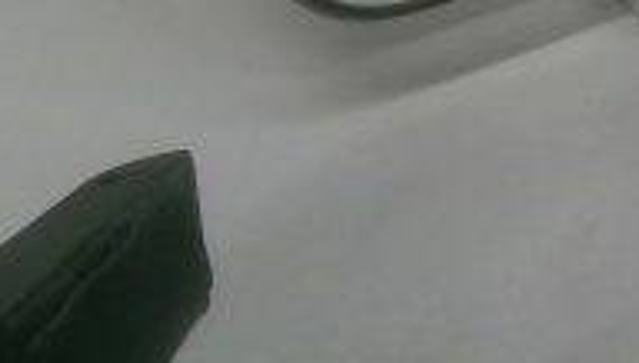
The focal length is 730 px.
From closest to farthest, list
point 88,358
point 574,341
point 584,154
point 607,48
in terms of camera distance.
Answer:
point 88,358 < point 574,341 < point 584,154 < point 607,48

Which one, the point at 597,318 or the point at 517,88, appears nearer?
the point at 597,318

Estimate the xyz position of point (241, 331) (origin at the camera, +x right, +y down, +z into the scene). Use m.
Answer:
(-0.016, 0.033, 0.167)

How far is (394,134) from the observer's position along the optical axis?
0.201 metres

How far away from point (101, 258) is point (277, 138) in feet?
0.433

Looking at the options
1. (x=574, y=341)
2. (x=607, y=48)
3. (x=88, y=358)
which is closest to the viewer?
(x=88, y=358)

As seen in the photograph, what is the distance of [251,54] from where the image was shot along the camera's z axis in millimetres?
230

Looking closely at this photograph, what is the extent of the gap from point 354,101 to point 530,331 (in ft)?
0.281

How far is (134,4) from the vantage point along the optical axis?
25.2 centimetres

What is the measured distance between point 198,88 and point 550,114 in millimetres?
104

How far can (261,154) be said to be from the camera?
20.1 centimetres

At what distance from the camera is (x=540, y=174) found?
18.5 centimetres

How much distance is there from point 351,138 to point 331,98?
0.018 m

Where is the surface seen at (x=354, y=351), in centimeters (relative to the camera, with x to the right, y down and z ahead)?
(0.8, 3.7, 16.1)

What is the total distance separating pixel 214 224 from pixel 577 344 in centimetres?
9.2

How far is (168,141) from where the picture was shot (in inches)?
8.21

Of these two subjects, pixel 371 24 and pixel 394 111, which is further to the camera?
pixel 371 24

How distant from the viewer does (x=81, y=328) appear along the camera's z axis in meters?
0.071

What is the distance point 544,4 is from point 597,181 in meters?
0.077

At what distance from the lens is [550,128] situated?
196mm

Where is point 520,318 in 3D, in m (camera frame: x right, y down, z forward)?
(0.045, 0.031, 0.160)

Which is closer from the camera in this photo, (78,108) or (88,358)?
(88,358)

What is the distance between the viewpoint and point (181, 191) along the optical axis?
3.46 inches
